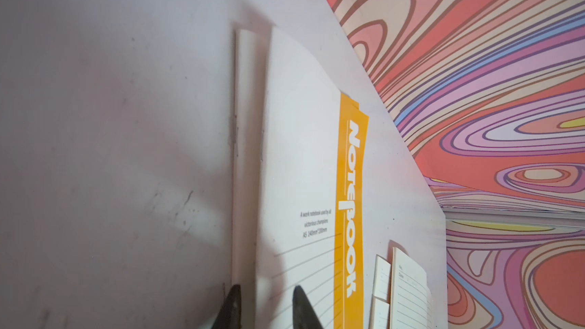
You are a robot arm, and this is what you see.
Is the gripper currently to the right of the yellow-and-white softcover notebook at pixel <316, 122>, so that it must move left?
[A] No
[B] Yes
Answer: A
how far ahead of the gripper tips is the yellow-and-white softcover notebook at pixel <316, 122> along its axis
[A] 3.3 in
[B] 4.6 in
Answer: A
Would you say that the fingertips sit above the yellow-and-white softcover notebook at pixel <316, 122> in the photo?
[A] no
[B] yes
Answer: A
